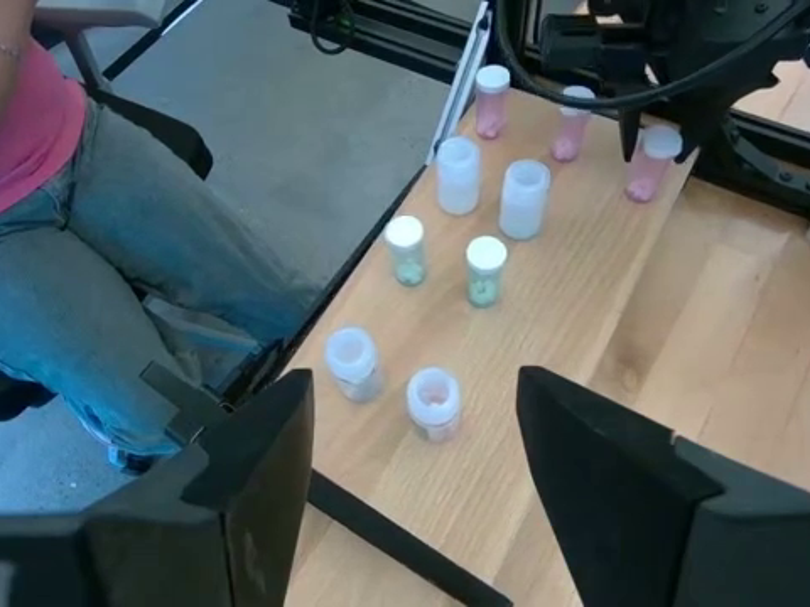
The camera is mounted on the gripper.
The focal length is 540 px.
Q1. Starting at the small bottle @ (662,140) in the picture, which direction, left or right, leads horizontally to the pink bottle @ (493,78)? Return JSON.
A1. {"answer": "left"}

Q2. The white-topped bottle @ (432,385) is not as close as the small bottle @ (662,140) to which side edge of the photo, left or right? Return JSON.
A2. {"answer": "right"}

